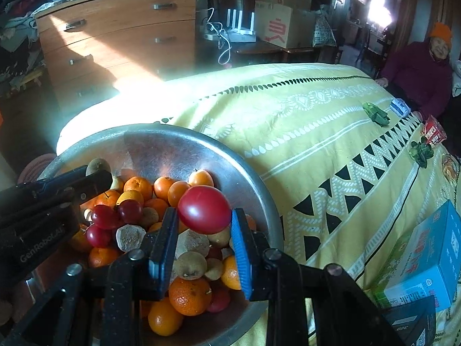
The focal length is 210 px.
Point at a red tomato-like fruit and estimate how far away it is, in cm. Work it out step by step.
Location: (204, 209)
Opposite edges: (178, 204), (231, 215)
Size in the image = sqrt((231 - 178)^2 + (215 - 204)^2) = 54 px
Actual size ≈ 3.0 cm
Distance from the camera = focal length * actual size / size in the image = 210 * 3.0 / 54 = 11.7 cm
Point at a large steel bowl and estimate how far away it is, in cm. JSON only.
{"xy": [170, 143], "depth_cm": 27.7}
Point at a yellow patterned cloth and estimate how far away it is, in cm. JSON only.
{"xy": [323, 139], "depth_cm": 39.0}
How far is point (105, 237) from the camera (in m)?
0.193
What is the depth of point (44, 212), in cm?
9.4
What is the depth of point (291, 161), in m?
0.346
